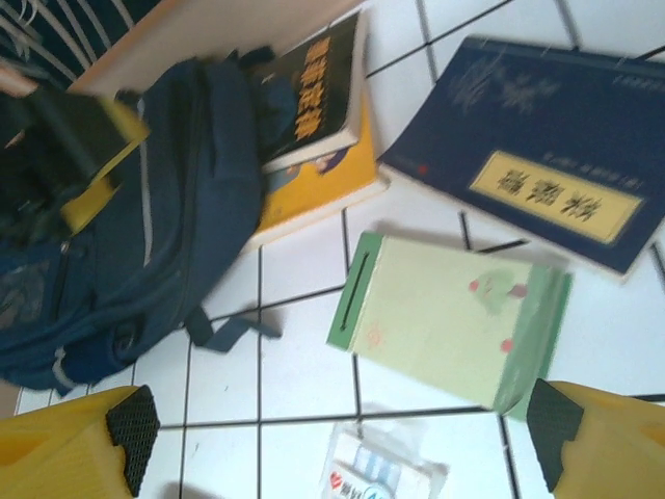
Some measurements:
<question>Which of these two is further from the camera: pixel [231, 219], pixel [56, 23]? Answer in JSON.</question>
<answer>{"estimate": "pixel [56, 23]"}</answer>
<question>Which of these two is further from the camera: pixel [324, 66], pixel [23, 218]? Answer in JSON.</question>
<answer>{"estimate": "pixel [324, 66]"}</answer>
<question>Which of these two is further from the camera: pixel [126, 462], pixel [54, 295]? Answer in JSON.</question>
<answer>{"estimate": "pixel [54, 295]"}</answer>
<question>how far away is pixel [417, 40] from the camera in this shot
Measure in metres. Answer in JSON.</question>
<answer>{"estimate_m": 0.368}</answer>
